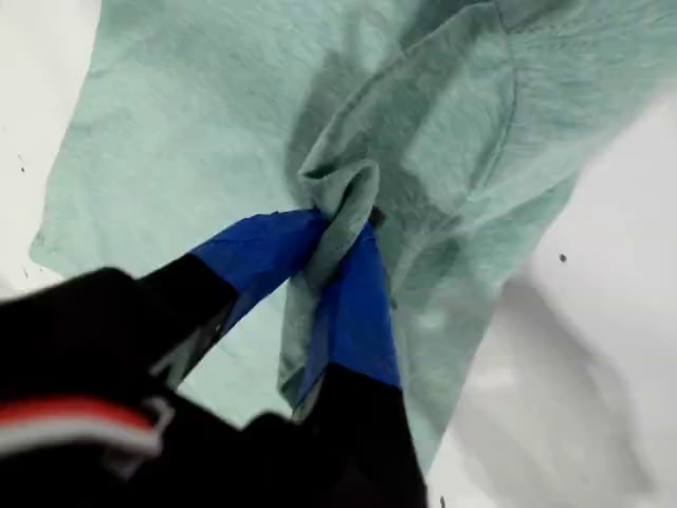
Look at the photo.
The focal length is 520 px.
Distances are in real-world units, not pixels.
Straight-line distance, the spot at pixel [672, 222] to the spot at pixel [56, 29]: 29.4 cm.
In the real scene, the spot at pixel [628, 334] and the spot at pixel [44, 249] are separated by 33.7 cm, point to point.
From the lens, the spot at pixel [44, 249] is about 34.3 cm away.
Of the spot at pixel [46, 144] and the spot at pixel [672, 222], the more distant from the viewpoint is the spot at pixel [46, 144].
Seen from the camera, the spot at pixel [628, 334] lies at a depth of 20.4 cm.
Of the spot at pixel [56, 29] and the spot at pixel [625, 270], the one in front from the camera's view is the spot at pixel [625, 270].
The camera is separated from the spot at pixel [46, 46] by 27.5 cm.
